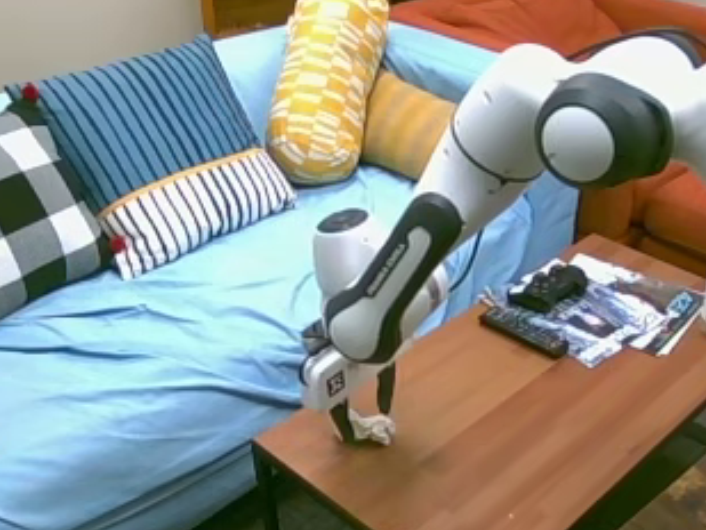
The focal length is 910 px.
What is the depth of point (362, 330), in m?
1.043
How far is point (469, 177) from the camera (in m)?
0.938
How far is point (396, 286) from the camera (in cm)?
100.5
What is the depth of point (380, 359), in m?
1.067
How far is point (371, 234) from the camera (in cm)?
111.7
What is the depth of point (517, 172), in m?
0.924
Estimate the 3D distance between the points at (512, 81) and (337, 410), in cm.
55.8
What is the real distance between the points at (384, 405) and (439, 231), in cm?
46.4
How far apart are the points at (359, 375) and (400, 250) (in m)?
0.313
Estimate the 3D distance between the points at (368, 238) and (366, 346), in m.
0.146
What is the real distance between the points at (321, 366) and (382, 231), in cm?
19.7
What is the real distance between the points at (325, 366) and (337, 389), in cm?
4.8
